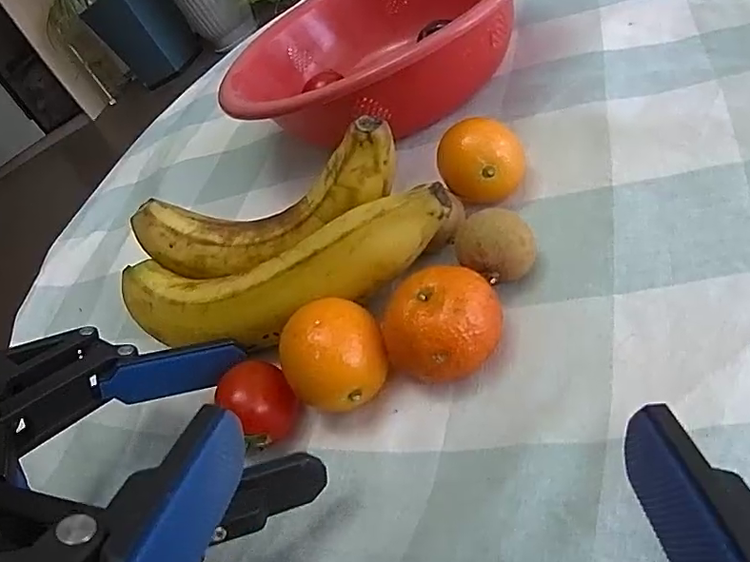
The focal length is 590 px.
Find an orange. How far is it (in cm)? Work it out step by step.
Location: (441, 324)
Edge pixels: (382, 323), (502, 323)
Span in pixels = 502 - 382 = 120 px
Actual span ~ 3.8 cm
Distance from the camera = focal length * actual span / span in pixels = 590 * 3.8 / 120 = 18.7 cm
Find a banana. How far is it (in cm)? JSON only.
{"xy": [372, 242], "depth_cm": 20.3}
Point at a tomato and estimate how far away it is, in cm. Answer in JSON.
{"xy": [256, 393], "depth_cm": 19.5}
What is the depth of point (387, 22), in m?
0.386
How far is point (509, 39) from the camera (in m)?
0.304
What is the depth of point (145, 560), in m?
0.067
